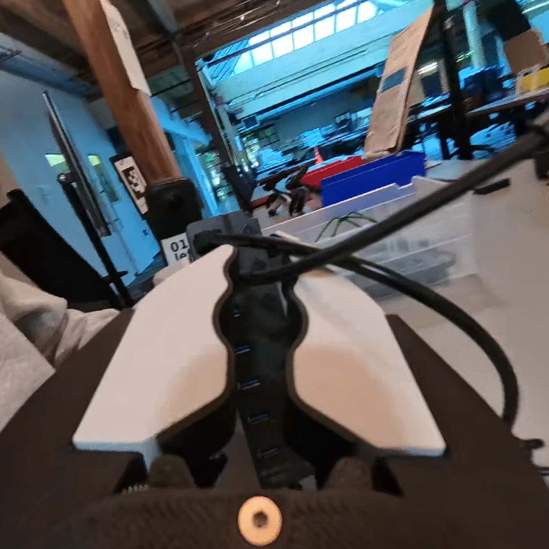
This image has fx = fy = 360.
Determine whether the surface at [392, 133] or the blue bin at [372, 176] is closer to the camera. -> The blue bin at [372, 176]
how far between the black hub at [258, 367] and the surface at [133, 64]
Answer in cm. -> 214.2 cm
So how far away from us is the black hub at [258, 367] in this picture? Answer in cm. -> 19.4 cm
